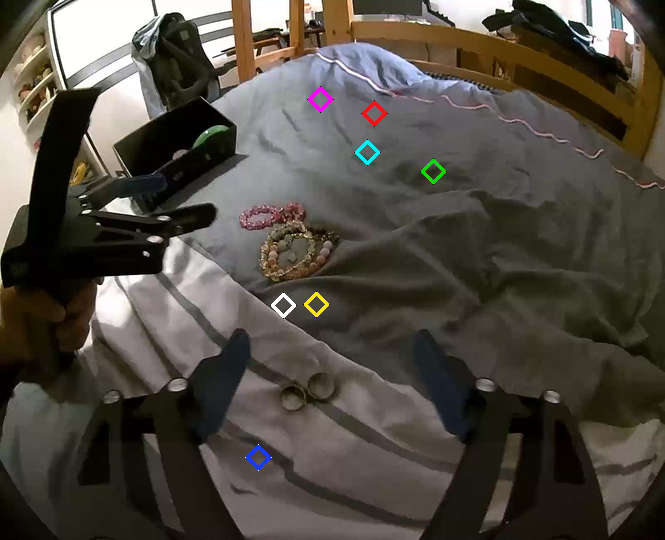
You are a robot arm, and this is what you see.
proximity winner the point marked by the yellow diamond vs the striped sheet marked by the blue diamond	The striped sheet marked by the blue diamond
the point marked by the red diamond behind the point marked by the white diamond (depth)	0.174 m
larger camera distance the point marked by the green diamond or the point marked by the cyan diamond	The point marked by the cyan diamond
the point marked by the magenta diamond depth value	0.395 m
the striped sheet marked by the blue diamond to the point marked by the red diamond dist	0.474 m
